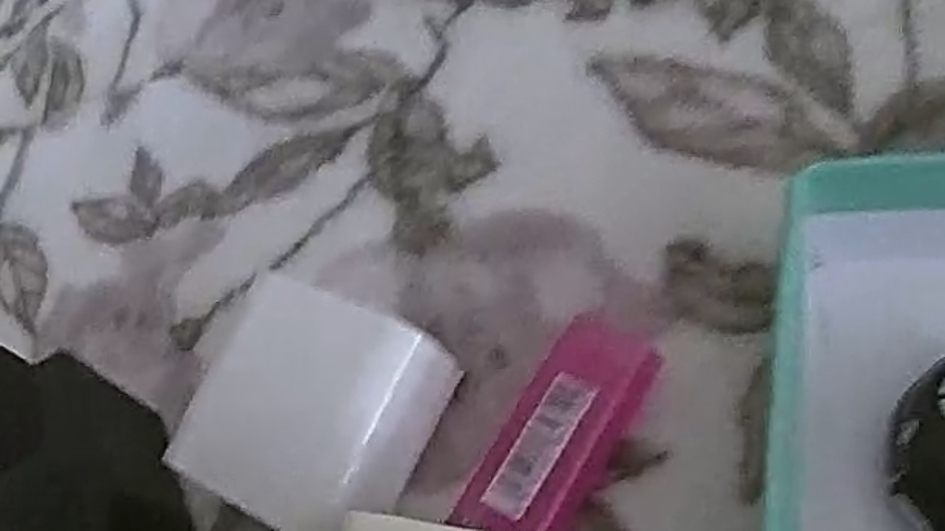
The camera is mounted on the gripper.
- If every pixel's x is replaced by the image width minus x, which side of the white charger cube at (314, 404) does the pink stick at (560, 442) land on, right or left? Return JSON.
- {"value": "left"}
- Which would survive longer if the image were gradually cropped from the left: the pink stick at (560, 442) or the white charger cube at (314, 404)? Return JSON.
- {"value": "the pink stick"}
